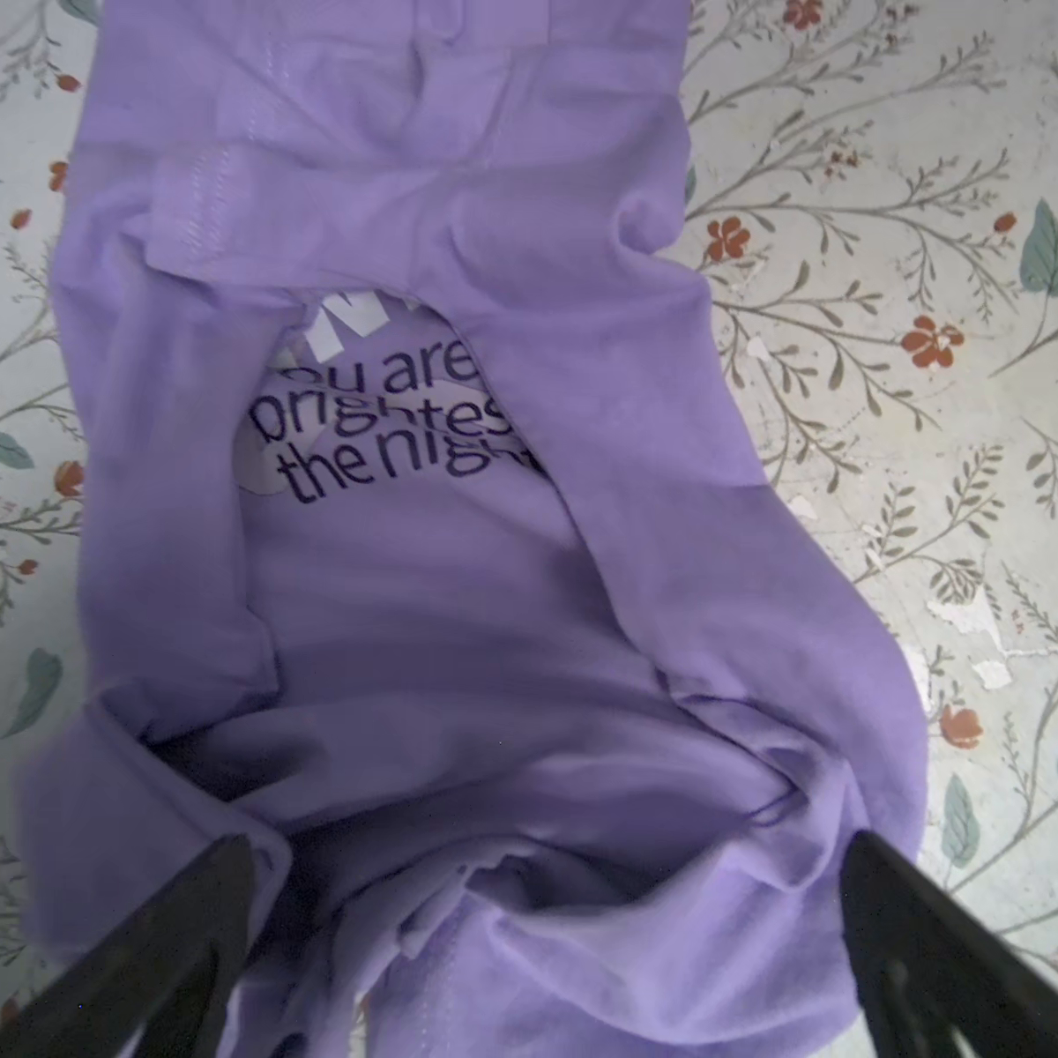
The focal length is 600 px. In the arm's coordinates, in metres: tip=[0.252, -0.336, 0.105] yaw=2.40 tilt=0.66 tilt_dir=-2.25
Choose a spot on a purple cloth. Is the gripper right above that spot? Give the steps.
Purple cloth: at (486, 651)
Where the gripper would land: (548, 782)
Error right in the image ≈ -0.018 m
Error up in the image ≈ 0.033 m
Image right, in the arm's axes = (cos(yaw), sin(yaw)) = (cos(2.40), sin(2.40)) = (-0.737, 0.675)
Image up, in the arm's axes = (-sin(yaw), cos(yaw)) = (-0.675, -0.737)
Move = error right * image right + error up * image up = -0.018 * (-0.737, 0.675) + 0.033 * (-0.675, -0.737) = (-0.009, -0.036) m
New position = tip + move = (0.252, -0.336) + (-0.009, -0.036) = (0.243, -0.372) m
Length of the move = sqrt((-0.009)^2 + (-0.036)^2) = 0.037 m
Lined up (within 0.02 m)? 0.037 >= 0.02, so no
